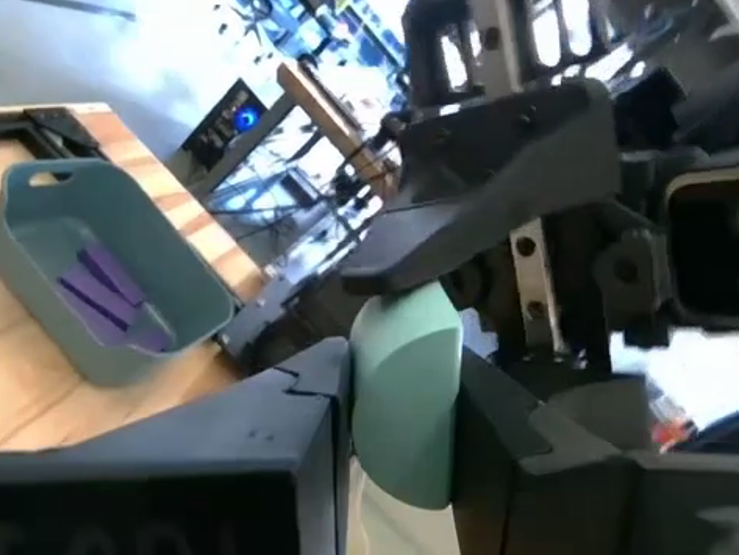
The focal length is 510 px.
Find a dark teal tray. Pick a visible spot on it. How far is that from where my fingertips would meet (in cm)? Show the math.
Where the fingertips would meet: at (387, 367), depth ≈ 11.0 cm
Dark teal tray: at (33, 227), depth ≈ 46.4 cm
Ahead = object depth - fingertip depth = 46.4 - 11.0 = 35.4 cm
Right of the fingertips ≈ -29.4 cm
Down from the fingertips ≈ -6.6 cm
Distance = √(ahead² + right² + down²) = √(35.4² + (-29.4)² + (-6.6)²) = 46.5 cm
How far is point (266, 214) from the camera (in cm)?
254.2
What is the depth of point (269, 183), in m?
2.682
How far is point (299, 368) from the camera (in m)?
0.082
